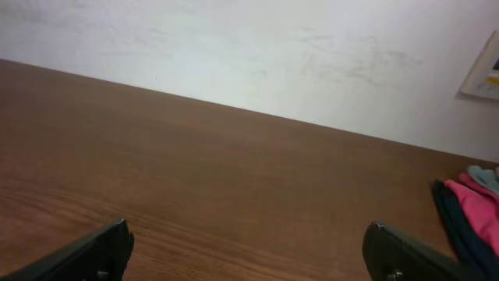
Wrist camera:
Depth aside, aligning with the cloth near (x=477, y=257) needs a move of 28 centimetres to the right and 19 centimetres down.
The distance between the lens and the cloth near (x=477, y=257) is 31 centimetres.
